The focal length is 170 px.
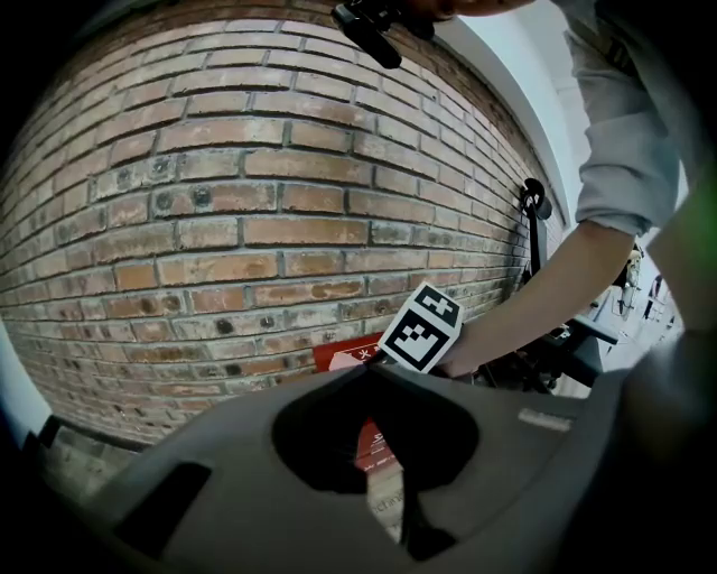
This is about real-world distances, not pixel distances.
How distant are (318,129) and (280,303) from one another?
338 mm

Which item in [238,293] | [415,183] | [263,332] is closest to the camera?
[238,293]

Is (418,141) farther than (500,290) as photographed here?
No

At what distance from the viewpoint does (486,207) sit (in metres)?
0.50

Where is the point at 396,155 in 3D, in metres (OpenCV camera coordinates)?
(0.076, -0.283, 0.312)

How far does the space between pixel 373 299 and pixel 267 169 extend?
347 millimetres

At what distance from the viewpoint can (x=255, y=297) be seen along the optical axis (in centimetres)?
29.0

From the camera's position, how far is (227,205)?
223 millimetres

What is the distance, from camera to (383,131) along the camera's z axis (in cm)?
28.3

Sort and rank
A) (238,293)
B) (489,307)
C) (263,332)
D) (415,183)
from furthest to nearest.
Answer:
(489,307)
(415,183)
(263,332)
(238,293)

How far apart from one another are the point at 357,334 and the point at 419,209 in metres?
0.35

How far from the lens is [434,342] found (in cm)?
15.9

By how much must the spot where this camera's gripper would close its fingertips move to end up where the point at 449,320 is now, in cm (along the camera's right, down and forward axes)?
(8.5, -1.7, 5.3)

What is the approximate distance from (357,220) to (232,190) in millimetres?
235

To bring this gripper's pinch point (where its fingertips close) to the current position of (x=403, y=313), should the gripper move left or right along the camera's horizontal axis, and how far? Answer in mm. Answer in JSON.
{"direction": "right", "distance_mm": 37}

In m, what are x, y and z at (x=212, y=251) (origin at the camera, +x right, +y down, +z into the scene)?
(-0.256, -0.057, 0.233)

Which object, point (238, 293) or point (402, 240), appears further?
point (402, 240)

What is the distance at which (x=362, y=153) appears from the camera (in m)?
0.28

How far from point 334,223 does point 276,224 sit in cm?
10.7

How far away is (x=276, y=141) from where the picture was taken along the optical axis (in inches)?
8.59

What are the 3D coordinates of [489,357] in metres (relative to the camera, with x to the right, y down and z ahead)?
(0.146, 0.083, 0.157)

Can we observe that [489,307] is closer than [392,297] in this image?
No

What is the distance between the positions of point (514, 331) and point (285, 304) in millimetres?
361

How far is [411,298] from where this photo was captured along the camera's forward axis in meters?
0.17

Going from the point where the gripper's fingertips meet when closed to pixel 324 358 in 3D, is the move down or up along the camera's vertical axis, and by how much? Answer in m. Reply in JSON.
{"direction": "down", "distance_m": 0.100}

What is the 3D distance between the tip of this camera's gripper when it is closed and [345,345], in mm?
280

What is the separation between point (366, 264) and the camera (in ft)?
1.21
